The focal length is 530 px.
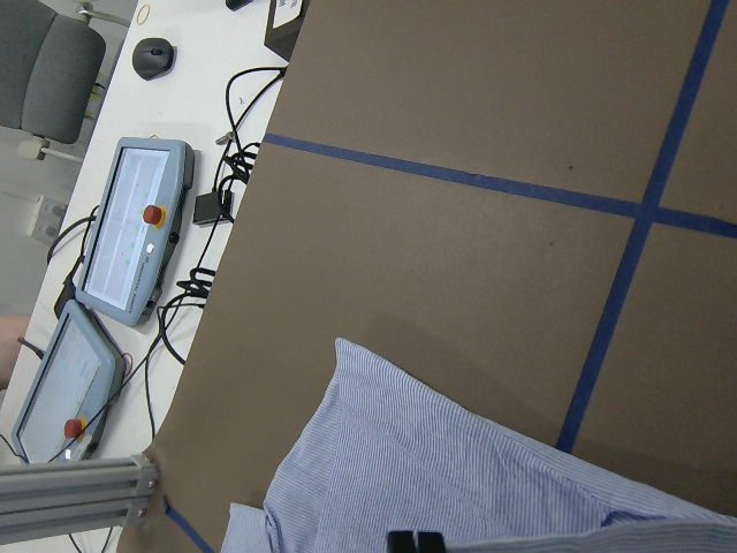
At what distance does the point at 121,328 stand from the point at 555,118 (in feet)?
2.518

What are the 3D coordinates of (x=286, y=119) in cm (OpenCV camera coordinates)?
(-9.0, -16.7, 57.2)

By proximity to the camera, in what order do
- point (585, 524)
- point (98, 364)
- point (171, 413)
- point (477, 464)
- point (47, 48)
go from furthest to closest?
1. point (47, 48)
2. point (98, 364)
3. point (171, 413)
4. point (477, 464)
5. point (585, 524)

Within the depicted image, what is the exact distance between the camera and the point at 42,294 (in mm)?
1100

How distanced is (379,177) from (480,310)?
15.9cm

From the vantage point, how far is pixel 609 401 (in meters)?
0.326

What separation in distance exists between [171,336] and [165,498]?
287mm

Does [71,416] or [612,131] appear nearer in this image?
[612,131]

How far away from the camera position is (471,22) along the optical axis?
1.474 feet

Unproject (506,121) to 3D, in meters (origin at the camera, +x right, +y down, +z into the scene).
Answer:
(0.105, -0.118, 0.410)

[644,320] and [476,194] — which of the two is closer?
[644,320]

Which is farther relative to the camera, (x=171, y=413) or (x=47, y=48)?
(x=47, y=48)

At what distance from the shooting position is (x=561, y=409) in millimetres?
342

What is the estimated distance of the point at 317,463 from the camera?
0.448 metres

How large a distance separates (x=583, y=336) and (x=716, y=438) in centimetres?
9.0

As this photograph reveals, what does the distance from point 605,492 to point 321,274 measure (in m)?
0.289

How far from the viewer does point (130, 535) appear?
583 millimetres

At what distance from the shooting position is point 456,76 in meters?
0.447

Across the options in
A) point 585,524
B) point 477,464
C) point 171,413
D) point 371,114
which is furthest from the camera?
point 171,413

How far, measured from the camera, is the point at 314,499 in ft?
1.448

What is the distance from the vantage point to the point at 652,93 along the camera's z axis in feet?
1.144

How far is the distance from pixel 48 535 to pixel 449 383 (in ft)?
1.329

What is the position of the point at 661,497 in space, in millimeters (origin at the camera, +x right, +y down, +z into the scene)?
(160, 122, 291)
